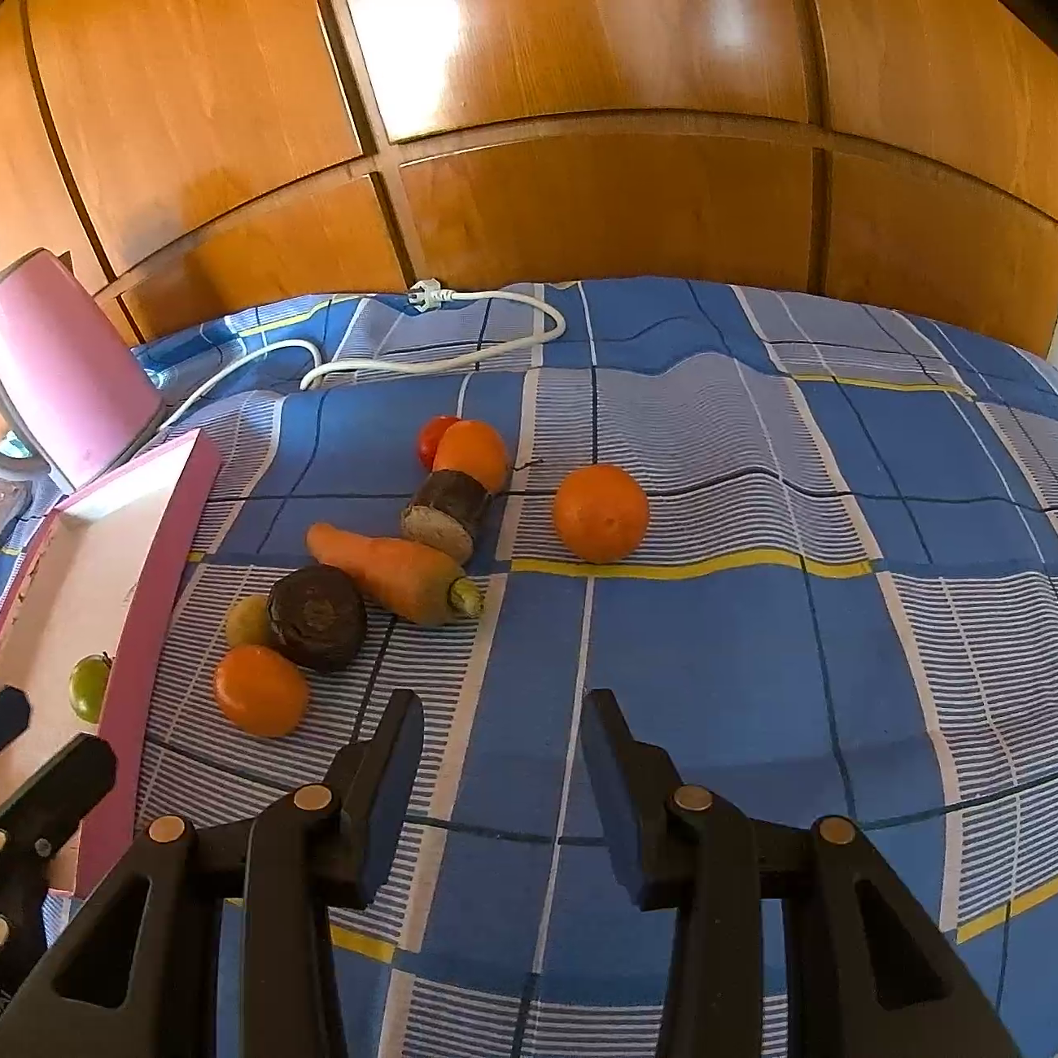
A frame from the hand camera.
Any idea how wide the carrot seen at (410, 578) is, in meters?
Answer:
0.026 m
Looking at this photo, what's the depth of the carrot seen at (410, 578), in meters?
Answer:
0.183 m
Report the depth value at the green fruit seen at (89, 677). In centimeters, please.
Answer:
16.7 cm
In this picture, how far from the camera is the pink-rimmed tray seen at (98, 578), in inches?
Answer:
10.2 in
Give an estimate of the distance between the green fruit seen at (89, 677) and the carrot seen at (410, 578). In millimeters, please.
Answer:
162 mm
